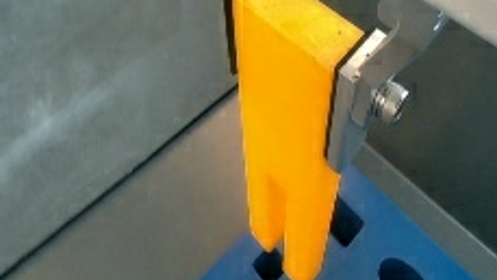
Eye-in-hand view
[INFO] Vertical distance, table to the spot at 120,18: 8.0 centimeters.
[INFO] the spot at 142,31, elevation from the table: 6.6 centimeters.
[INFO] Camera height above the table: 30.2 centimeters.
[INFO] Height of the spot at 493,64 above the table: 11.5 centimeters.
